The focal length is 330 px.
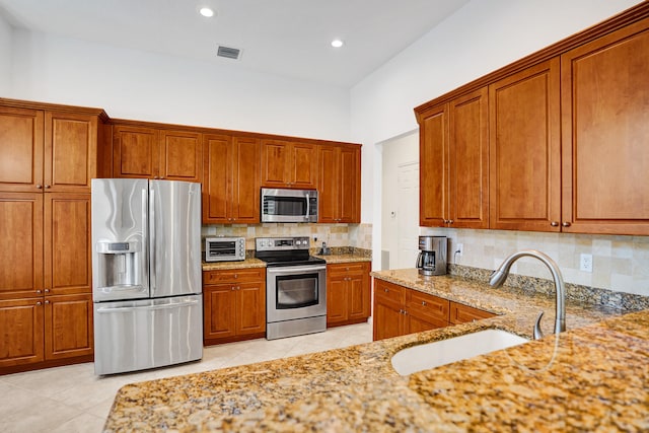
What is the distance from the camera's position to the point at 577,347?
0.89 m

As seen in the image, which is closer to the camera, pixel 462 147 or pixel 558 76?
pixel 558 76

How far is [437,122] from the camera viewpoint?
110 inches

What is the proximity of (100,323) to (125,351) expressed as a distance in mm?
323

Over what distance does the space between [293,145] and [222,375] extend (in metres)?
3.54

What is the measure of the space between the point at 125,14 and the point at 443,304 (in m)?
3.74

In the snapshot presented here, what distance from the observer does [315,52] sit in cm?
380

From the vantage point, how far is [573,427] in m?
0.53

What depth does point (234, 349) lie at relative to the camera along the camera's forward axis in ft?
11.6

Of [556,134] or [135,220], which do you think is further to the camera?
[135,220]

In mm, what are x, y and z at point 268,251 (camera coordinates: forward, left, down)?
(4277, 725, 457)

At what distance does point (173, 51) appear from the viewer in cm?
380

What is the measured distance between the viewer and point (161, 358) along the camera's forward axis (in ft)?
10.1

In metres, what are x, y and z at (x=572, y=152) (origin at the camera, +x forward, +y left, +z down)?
(1.82, -1.36, -0.35)

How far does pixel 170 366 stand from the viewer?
10.4ft

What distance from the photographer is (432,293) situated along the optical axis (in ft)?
7.72

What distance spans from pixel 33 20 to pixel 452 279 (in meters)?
4.58

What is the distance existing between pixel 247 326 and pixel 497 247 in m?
2.66

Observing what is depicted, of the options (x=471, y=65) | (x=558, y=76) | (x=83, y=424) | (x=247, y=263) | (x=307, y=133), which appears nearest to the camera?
(x=558, y=76)

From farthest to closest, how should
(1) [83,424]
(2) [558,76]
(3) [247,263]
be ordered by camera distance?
(3) [247,263] > (1) [83,424] > (2) [558,76]

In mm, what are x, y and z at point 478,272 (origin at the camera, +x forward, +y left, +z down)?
(2738, -1266, 460)

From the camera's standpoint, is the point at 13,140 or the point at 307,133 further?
the point at 307,133

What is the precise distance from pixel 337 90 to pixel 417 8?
76.7 inches
